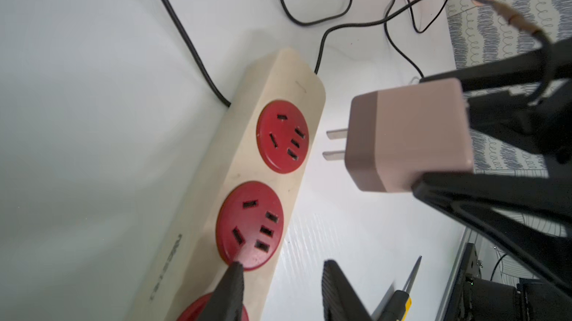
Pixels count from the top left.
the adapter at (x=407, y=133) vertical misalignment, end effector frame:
up 4 centimetres
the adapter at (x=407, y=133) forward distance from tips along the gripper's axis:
3 centimetres
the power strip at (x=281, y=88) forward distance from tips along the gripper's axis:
6 centimetres
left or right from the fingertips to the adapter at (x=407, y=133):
right
